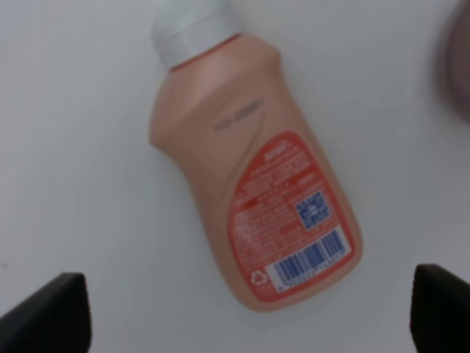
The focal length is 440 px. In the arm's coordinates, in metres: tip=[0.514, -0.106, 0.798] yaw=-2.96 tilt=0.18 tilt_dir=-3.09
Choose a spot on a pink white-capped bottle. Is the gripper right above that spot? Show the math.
Pink white-capped bottle: pixel (256, 198)
Going straight down, the gripper lands at: (228, 227)
Gap right in the image ≈ 0.009 m
Gap up in the image ≈ 0.011 m
Image right, in the arm's axes = (cos(yaw), sin(yaw)) = (cos(-2.96), sin(-2.96)) = (-0.984, -0.181)
Image up, in the arm's axes = (-sin(yaw), cos(yaw)) = (0.181, -0.984)
Move = gap right × image right + gap up × image up = 0.009 × (-0.984, -0.181) + 0.011 × (0.181, -0.984) = (-0.007, -0.012) m
New position = tip + move = (0.514, -0.106) + (-0.007, -0.012) = (0.507, -0.118) m
Distance to move = √((-0.007)² + (-0.012)²) = 0.014 m
Lined up (within 0.02 m)? 0.014 < 0.02, so yes
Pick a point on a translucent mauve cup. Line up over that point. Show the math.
Translucent mauve cup: pixel (458, 67)
Going straight down, the gripper lands at: (228, 227)
Gap right in the image ≈ 0.099 m
Gap up in the image ≈ 0.044 m
Image right, in the arm's axes = (cos(yaw), sin(yaw)) = (cos(-2.96), sin(-2.96)) = (-0.984, -0.181)
Image up, in the arm's axes = (-sin(yaw), cos(yaw)) = (0.181, -0.984)
Move = gap right × image right + gap up × image up = 0.099 × (-0.984, -0.181) + 0.044 × (0.181, -0.984) = (-0.089, -0.061) m
New position = tip + move = (0.514, -0.106) + (-0.089, -0.061) = (0.425, -0.167) m
Distance to move = √((-0.089)² + (-0.061)²) = 0.108 m
Lined up already (within 0.02 m)? 0.108 ≥ 0.02, so no
